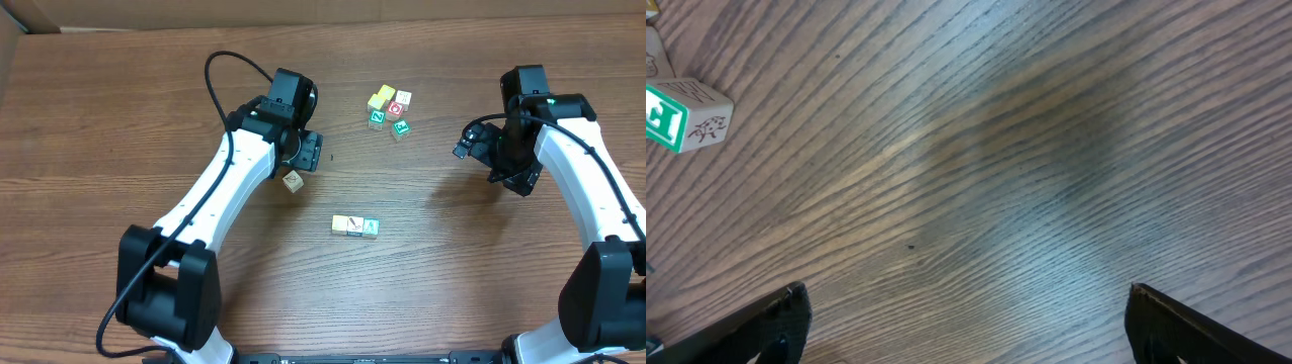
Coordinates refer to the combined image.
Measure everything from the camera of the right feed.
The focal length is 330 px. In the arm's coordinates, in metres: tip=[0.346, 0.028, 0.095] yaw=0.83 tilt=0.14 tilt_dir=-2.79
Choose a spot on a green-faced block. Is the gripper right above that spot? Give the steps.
Green-faced block: at (683, 115)
Spot straight below the gripper: (990, 178)
Offset right in the image ≈ -0.162 m
Offset up in the image ≈ 0.036 m
Image right, in the arm's axes = (cos(yaw), sin(yaw)) = (cos(0.83), sin(0.83)) = (0.675, 0.738)
Image up, in the arm's axes = (-sin(yaw), cos(yaw)) = (-0.738, 0.675)
Move = offset right × image right + offset up × image up = -0.162 × (0.675, 0.738) + 0.036 × (-0.738, 0.675) = (-0.136, -0.095) m
Goal = tip + move = (0.346, 0.028) + (-0.136, -0.095) = (0.210, -0.067) m
Distance to move = √((-0.136)² + (-0.095)²) = 0.166 m
Lined up (within 0.02 m)? 0.166 ≥ 0.02, so no
